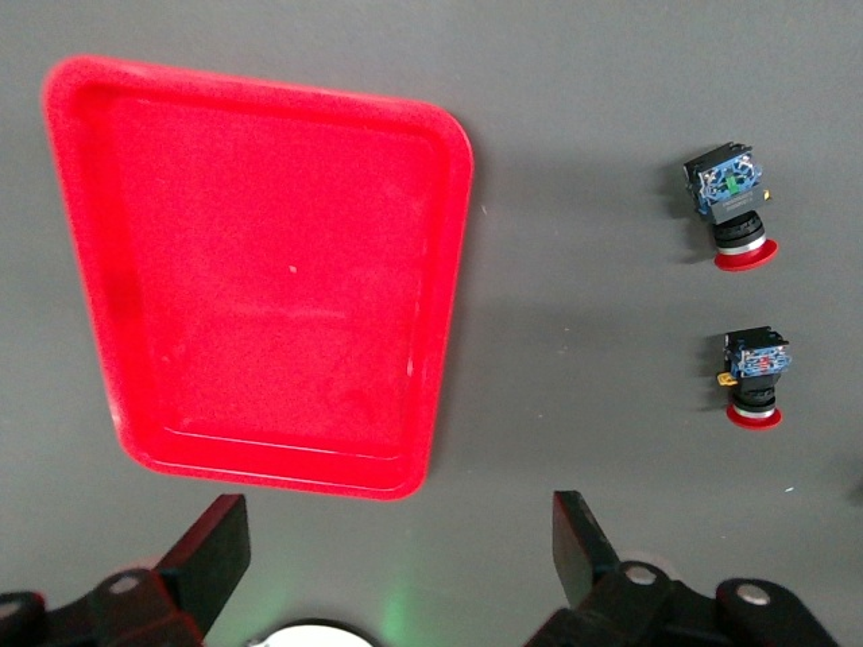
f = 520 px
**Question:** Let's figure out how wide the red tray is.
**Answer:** approximately 26.6 centimeters

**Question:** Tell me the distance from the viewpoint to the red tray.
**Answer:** approximately 37.9 centimeters

